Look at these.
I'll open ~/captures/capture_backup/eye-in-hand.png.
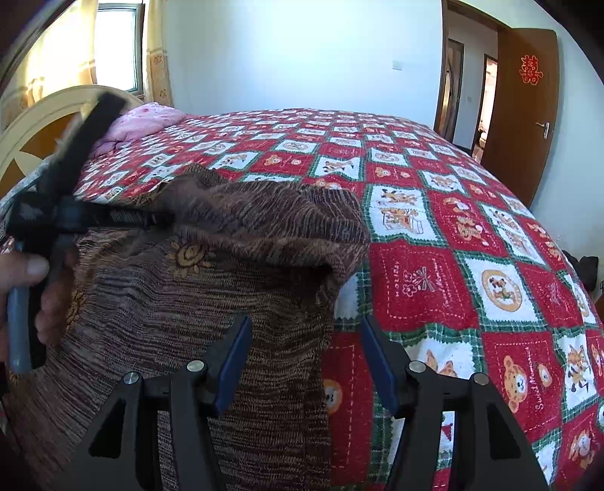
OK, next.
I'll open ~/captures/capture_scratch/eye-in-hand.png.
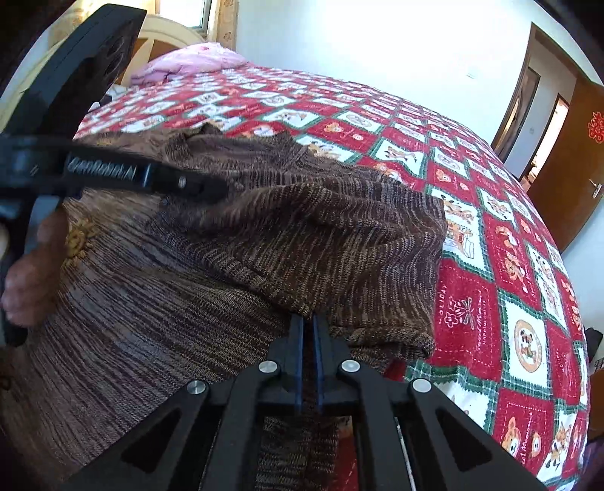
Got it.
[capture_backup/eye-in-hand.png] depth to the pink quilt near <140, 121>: 87.3 cm
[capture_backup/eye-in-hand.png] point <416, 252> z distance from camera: 19.8 cm
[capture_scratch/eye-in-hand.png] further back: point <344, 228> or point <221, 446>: point <344, 228>
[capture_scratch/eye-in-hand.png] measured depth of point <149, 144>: 22.6 cm
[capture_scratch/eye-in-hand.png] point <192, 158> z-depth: 21.3 cm
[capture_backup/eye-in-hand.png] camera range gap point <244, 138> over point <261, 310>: 37.7 cm
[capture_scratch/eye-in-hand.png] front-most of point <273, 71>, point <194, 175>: point <194, 175>
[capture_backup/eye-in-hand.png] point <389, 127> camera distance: 66.6 cm
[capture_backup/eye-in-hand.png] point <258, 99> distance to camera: 173.8 cm
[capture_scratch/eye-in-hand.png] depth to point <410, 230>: 16.4 cm
